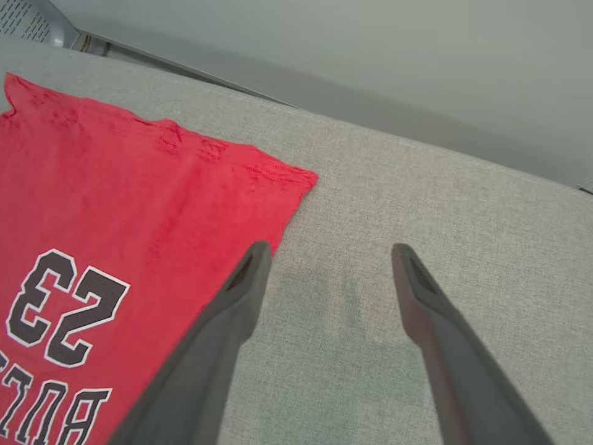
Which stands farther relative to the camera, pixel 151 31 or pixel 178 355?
pixel 151 31

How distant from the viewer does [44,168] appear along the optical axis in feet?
0.984

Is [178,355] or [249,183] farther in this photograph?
[249,183]

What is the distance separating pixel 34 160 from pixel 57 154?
2.2cm

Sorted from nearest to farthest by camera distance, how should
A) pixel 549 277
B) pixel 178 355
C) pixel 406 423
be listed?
pixel 178 355
pixel 406 423
pixel 549 277

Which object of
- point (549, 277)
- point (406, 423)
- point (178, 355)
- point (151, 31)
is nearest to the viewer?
point (178, 355)

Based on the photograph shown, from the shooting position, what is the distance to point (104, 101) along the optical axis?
0.328 meters

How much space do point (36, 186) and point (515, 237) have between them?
17.98 inches

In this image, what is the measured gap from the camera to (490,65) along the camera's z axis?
12.45 inches

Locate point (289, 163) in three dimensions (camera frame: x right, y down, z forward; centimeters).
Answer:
(-0.6, -5.8, 29.8)

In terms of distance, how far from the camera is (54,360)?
10.17 inches

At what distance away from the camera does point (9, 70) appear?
1.133ft

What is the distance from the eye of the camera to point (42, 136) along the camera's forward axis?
310 millimetres

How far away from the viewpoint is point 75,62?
14.00 inches

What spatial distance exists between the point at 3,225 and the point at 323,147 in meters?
0.308

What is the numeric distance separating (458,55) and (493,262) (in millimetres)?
233

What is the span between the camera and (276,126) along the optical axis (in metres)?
0.315

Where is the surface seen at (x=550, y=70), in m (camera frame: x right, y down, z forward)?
(0.263, -0.158, 0.287)

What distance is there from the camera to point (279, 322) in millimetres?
257

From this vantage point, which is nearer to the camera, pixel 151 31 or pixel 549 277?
pixel 549 277

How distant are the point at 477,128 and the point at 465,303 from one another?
286 millimetres

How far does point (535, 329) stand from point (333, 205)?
212mm

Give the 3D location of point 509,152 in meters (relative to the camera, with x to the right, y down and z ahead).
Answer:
(0.324, -0.107, 0.435)
